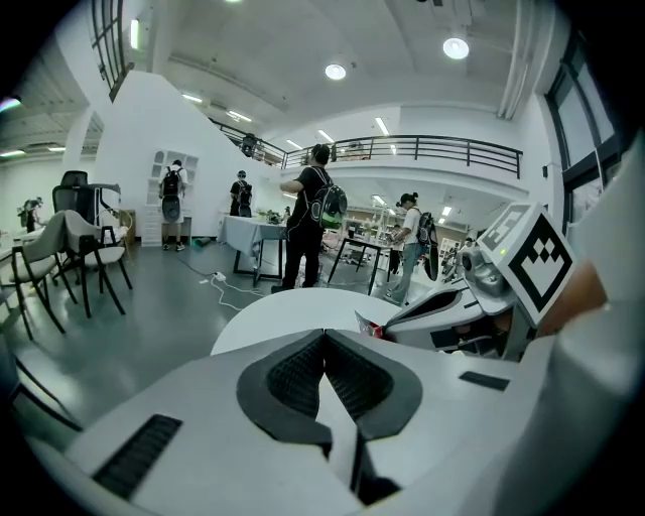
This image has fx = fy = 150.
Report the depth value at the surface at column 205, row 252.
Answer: 250.7 centimetres
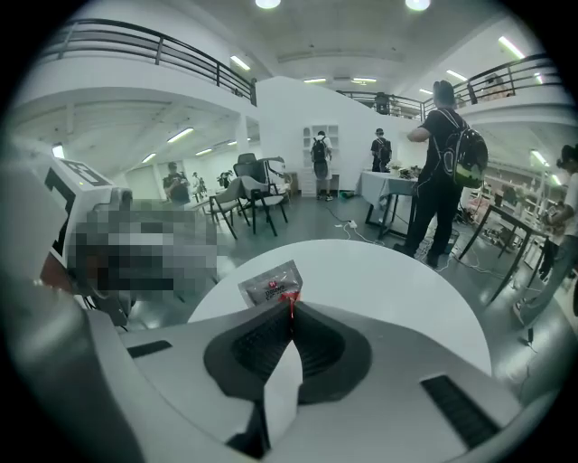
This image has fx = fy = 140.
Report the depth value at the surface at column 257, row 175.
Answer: 258.4 centimetres
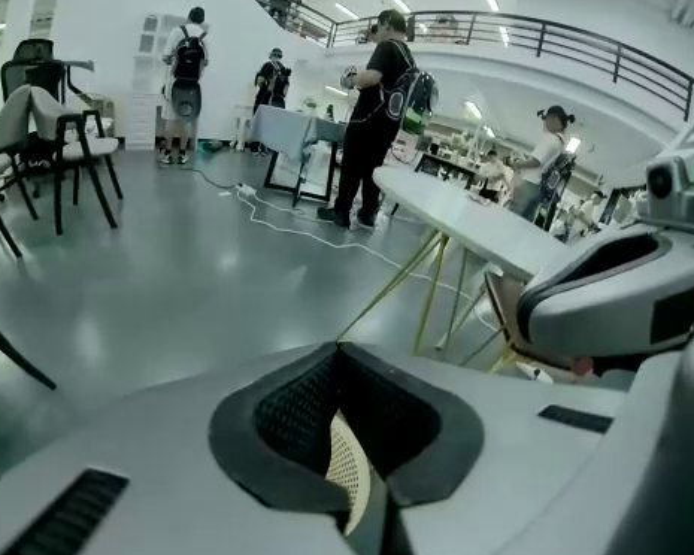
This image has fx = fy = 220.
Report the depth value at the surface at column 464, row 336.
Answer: 117.6 centimetres
